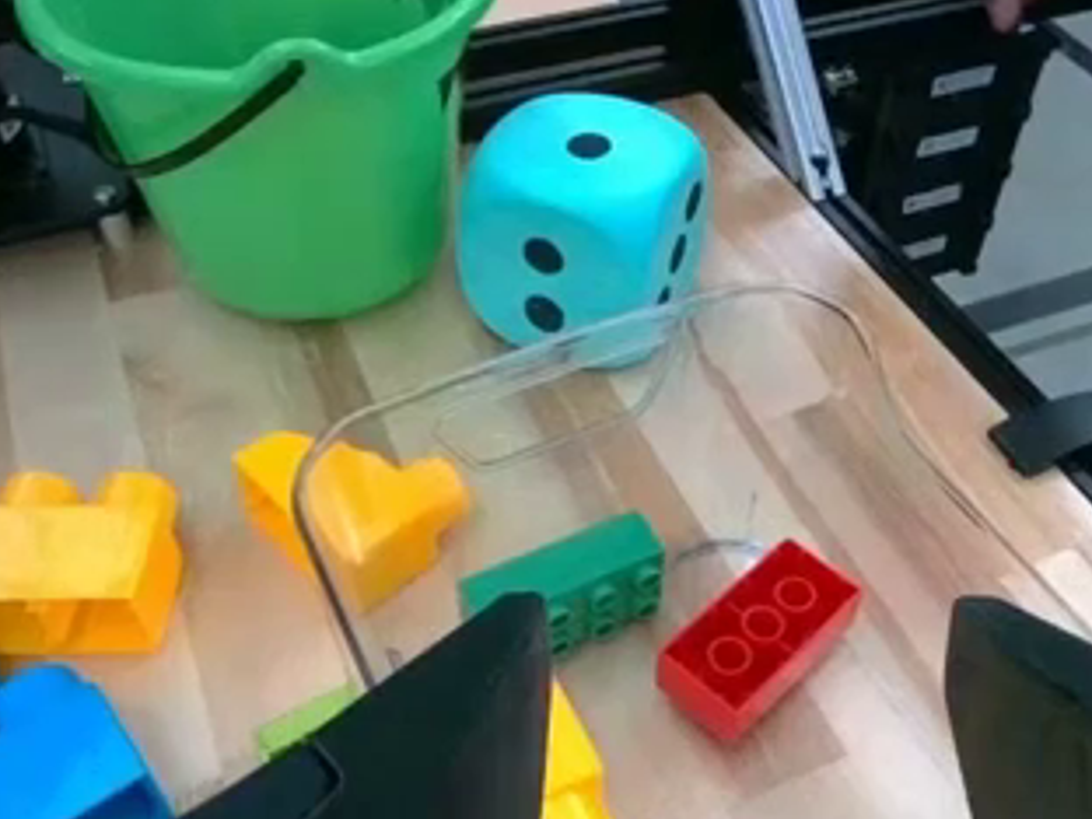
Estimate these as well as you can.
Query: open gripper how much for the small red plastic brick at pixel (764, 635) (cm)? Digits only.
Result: 3.4
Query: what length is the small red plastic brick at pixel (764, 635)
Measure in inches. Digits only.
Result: 2.6
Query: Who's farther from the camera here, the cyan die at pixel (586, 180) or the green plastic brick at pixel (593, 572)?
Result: cyan die
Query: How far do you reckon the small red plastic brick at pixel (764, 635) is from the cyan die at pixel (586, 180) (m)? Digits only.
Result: 0.180
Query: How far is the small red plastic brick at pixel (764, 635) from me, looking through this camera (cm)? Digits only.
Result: 35.2
